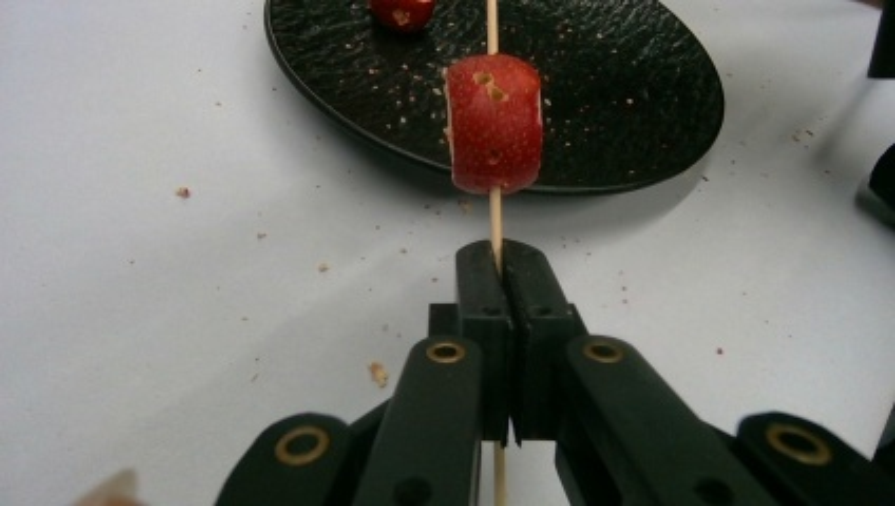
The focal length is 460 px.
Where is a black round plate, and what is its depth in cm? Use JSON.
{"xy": [634, 95], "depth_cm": 21.3}
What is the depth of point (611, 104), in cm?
20.9
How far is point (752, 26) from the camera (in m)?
0.309
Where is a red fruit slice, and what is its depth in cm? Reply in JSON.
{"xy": [492, 123], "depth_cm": 9.1}
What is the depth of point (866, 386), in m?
0.155
